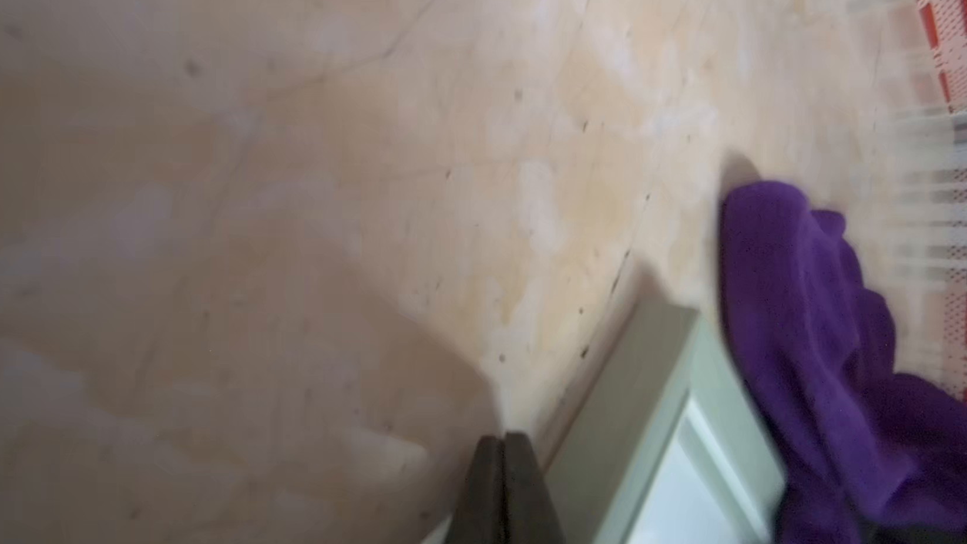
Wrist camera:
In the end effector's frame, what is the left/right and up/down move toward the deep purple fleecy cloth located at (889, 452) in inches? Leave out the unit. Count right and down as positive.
[5.4, 1.5]
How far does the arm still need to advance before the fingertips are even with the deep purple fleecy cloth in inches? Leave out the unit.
1.1
